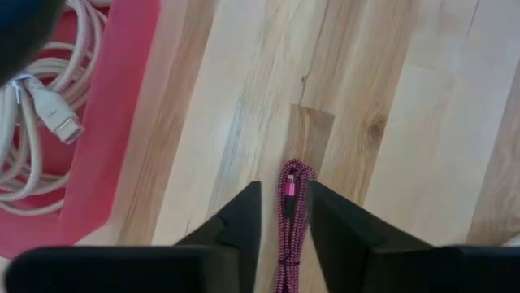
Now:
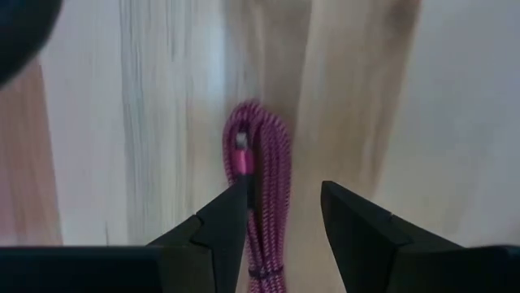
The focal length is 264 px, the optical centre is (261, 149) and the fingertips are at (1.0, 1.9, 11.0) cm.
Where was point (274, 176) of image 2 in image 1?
[304, 200]
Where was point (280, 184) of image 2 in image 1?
[307, 205]
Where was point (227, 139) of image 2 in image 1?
[282, 177]
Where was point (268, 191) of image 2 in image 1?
[299, 209]
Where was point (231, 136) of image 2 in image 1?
[284, 176]
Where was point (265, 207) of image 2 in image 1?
[296, 218]
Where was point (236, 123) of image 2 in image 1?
[288, 169]
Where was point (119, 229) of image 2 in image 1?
[197, 223]
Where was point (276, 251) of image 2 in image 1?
[298, 248]
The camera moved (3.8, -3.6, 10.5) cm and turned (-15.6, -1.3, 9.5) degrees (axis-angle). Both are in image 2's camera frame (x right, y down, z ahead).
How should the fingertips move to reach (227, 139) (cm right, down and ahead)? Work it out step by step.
Same point in image 1: (282, 177)
Lens distortion: small
With the camera's turn undone = (282, 177) rotated by (15.6, 1.3, -9.5) degrees = (287, 100)
Shift in x = 287 - 227 = 60 px
Pixels from centre = 287 - 261 = 26 px
Depth = (focal length · move right - pixels from centre · move ahead) / shift = (264 · 3.8 - 26 · 10.5) / 60 = (1003.2 - 273) / 60 = 730.2 / 60 = 12.2 cm
Right of the camera = (x - centre x) · depth / focal length = (227 - 261) · 12.2 / 264 = -1.6 cm
Down from the camera = (y - centre y) · depth / focal length = (139 - 149) · 12.2 / 264 = -0.5 cm
Offset = (right, down, depth) - fingertips = (-1.6, -0.5, 12.2) - (1.0, 1.9, 11.0) = (-2.6, -2.4, 1.2) cm
If I closed now, would that point be between the fingertips? no
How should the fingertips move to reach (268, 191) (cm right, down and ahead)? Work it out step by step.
Same point in image 1: (299, 209)
Lens distortion: small
With the camera's turn undone = (299, 209) rotated by (15.6, 1.3, -9.5) degrees = (308, 129)
Shift in y = 129 - 191 = -62 px
Pixels from centre = 129 - 149 = -20 px
Depth = (focal length · move down - pixels from centre · move ahead) / shift = (264 · (-3.6) - (-20) · 10.5) / (-62) = (-950.4 - (-210)) / (-62) = -740.4 / (-62) = 11.9 cm
Right of the camera = (x - centre x) · depth / focal length = (268 - 261) · 11.9 / 264 = 0.3 cm
Down from the camera = (y - centre y) · depth / focal length = (191 - 149) · 11.9 / 264 = 1.9 cm
Offset = (right, down, depth) - fingertips = (0.3, 1.9, 11.9) - (1.0, 1.9, 11.0) = (-0.7, 0.0, 0.9) cm
If I closed now, would that point be between the fingertips? maybe
